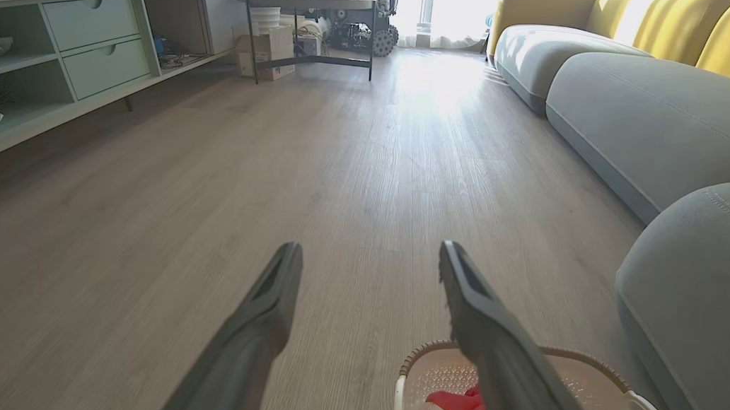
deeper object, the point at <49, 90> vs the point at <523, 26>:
point at <523, 26>
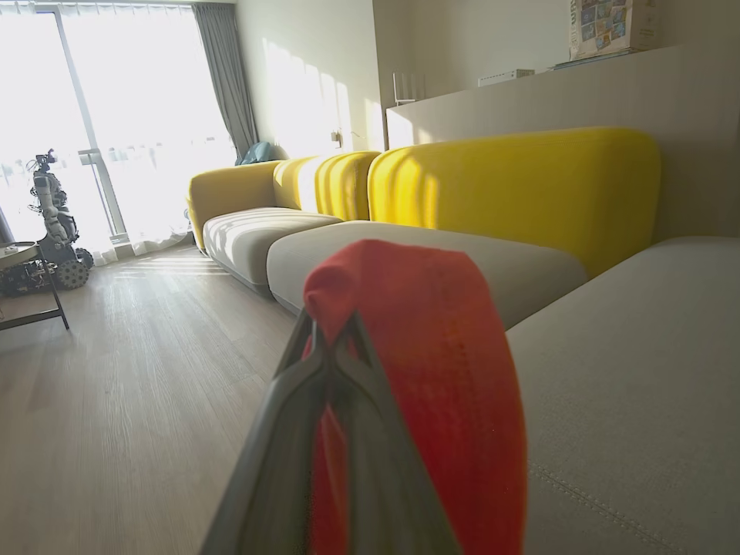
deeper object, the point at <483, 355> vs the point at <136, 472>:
point at <136, 472>
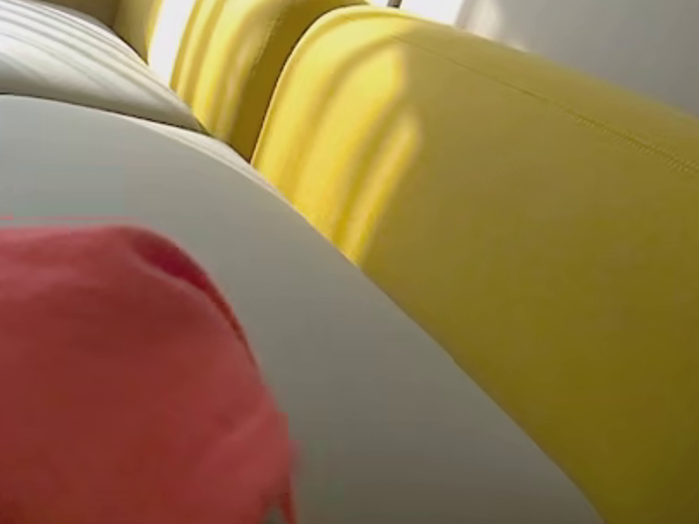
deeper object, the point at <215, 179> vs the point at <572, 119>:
point at <215, 179>
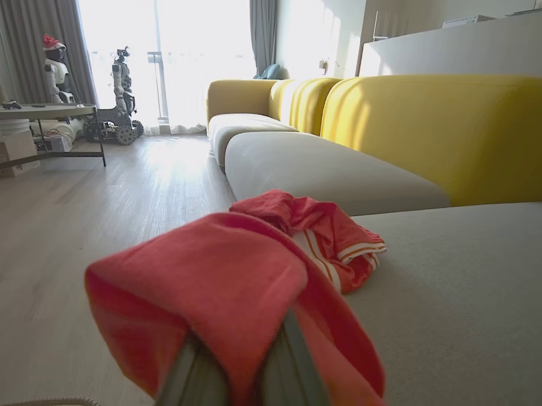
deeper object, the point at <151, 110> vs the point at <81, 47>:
point at <151, 110>
